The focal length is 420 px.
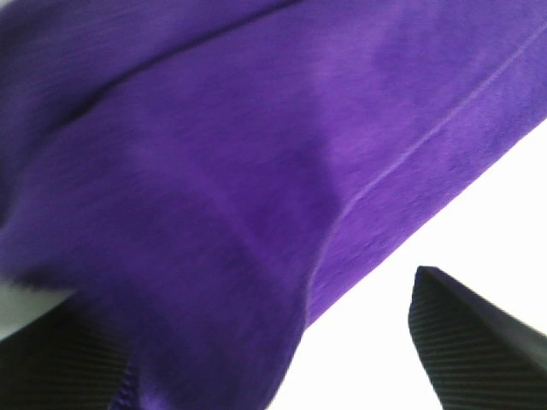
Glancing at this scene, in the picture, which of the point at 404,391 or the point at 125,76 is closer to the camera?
the point at 125,76

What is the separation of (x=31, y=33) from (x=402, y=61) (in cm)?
11.7

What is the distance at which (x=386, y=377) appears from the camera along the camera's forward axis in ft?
0.654

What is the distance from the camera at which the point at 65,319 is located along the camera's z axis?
8.8 cm

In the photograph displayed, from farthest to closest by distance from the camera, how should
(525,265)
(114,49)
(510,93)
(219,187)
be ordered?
(525,265), (510,93), (219,187), (114,49)

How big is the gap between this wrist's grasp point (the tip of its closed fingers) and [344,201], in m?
0.047

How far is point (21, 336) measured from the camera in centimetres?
8.2

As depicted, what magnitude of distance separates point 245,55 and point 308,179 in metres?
0.045

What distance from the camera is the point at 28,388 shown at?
70mm

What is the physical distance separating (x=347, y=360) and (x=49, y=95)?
0.150m

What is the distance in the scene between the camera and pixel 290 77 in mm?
125

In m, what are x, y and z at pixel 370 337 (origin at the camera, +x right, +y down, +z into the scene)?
(0.043, 0.066, 0.184)

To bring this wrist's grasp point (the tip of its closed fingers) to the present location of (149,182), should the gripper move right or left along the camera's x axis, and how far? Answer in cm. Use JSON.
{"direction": "left", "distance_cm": 3.1}

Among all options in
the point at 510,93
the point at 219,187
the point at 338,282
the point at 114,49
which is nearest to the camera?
the point at 114,49

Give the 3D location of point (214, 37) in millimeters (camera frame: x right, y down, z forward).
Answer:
(-15, -39, 110)

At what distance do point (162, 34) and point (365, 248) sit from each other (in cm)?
11.0

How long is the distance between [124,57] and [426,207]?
0.456 ft

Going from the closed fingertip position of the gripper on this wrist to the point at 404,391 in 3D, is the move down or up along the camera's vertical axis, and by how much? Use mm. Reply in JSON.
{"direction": "down", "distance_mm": 71}

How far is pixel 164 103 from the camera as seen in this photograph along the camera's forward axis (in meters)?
0.106

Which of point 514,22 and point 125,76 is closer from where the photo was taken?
point 125,76

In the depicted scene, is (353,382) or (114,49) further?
(353,382)

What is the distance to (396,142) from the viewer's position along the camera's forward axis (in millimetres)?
161

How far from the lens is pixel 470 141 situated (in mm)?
191

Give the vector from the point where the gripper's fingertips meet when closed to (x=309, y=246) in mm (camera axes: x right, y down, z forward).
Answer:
(13, -11, 24)

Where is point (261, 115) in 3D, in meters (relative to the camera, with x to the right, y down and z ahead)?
(-0.003, -0.021, 0.124)

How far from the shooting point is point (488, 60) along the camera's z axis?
0.181 meters

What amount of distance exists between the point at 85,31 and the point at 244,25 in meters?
0.041
